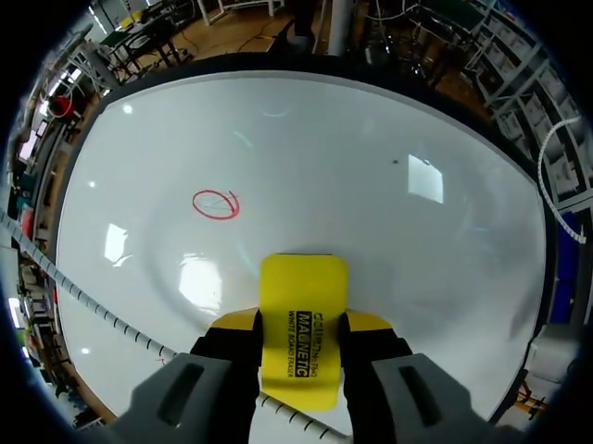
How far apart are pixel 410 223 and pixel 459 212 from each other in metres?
0.060

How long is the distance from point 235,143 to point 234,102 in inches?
2.16

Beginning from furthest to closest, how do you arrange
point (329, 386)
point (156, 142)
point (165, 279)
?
point (156, 142) → point (165, 279) → point (329, 386)

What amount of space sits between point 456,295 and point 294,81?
0.254 metres

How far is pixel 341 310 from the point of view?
0.094 metres

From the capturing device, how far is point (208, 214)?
0.137 meters

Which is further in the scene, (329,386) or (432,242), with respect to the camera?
(432,242)

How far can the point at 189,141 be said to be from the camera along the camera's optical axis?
5.87 inches

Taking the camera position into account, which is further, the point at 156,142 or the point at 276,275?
the point at 156,142

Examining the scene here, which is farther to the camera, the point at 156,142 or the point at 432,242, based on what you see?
the point at 156,142

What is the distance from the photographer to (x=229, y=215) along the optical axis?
0.136 m

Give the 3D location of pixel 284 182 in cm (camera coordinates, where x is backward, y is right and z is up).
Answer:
(-14.0, -1.2, 3.2)

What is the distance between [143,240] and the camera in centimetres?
13.4

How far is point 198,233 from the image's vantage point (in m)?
0.134

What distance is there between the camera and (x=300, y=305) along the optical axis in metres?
0.094

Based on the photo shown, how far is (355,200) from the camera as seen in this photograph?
0.449 feet

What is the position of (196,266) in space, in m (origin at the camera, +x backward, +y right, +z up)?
(-0.130, -0.079, -0.030)

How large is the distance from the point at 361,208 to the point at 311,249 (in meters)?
0.046

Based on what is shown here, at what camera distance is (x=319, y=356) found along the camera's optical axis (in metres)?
0.089

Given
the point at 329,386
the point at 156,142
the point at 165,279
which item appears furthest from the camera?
the point at 156,142

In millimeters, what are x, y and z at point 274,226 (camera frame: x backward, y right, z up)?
(-134, -18, 0)

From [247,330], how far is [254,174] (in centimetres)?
10.9
